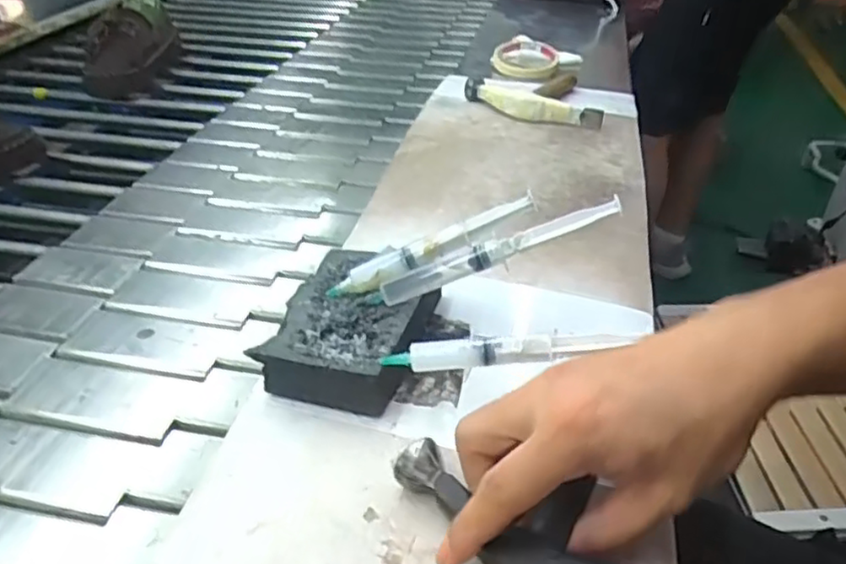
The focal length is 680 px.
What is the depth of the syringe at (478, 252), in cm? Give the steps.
Edges: (369, 303), (620, 200)
Physical span across the view ~ 17.3 cm
Apparent span = sqrt((620 - 369)**2 + (303 - 200)**2) = 271 px
Depth = focal length * physical span / apparent span = 680 * 17.3 / 271 = 43.4 cm
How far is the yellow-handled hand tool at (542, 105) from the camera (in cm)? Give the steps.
Edges: (464, 88), (601, 127)
Physical span across the view ~ 17.1 cm
Apparent span = sqrt((601 - 464)**2 + (127 - 88)**2) = 142 px
Depth = focal length * physical span / apparent span = 680 * 17.1 / 142 = 81.9 cm
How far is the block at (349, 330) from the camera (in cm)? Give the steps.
Edges: (369, 252), (289, 399)
Physical span across the view ~ 11.0 cm
Apparent span = sqrt((369 - 289)**2 + (399 - 252)**2) = 167 px
Depth = focal length * physical span / apparent span = 680 * 11.0 / 167 = 44.8 cm
